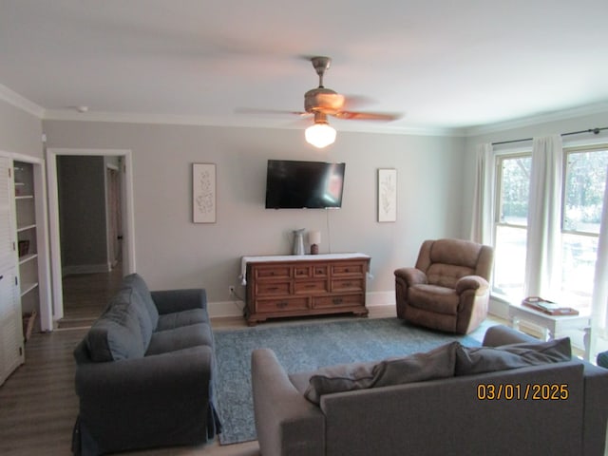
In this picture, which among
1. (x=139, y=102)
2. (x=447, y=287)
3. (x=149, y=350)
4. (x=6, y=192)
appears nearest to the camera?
(x=149, y=350)

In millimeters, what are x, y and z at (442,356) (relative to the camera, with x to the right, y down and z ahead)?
(674, 627, 2008)

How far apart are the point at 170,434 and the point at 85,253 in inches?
259

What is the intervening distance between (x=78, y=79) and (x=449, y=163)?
4.94 m

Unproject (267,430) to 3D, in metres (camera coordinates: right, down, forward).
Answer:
(-0.19, 1.03, 2.09)

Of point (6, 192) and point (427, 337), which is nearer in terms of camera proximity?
point (6, 192)

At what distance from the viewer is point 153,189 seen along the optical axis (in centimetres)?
515

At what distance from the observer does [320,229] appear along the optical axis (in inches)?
225

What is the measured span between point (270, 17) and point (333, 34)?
425 millimetres

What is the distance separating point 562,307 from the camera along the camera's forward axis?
3.92 meters

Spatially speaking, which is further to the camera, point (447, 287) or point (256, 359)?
point (447, 287)

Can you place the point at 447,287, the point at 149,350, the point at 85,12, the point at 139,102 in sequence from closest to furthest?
the point at 85,12
the point at 149,350
the point at 139,102
the point at 447,287

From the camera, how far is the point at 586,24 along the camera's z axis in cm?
226

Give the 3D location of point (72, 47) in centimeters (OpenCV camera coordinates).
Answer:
(-150, -117, 267)

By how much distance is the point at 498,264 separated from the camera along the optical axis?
5719 millimetres

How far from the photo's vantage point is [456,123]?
18.6 ft

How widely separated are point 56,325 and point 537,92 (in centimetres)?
582

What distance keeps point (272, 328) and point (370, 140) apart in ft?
9.56

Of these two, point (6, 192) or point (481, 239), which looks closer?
point (6, 192)

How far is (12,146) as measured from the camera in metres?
3.96

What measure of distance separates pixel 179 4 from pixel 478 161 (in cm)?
479

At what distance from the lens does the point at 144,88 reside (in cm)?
379

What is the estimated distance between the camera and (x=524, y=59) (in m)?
2.88
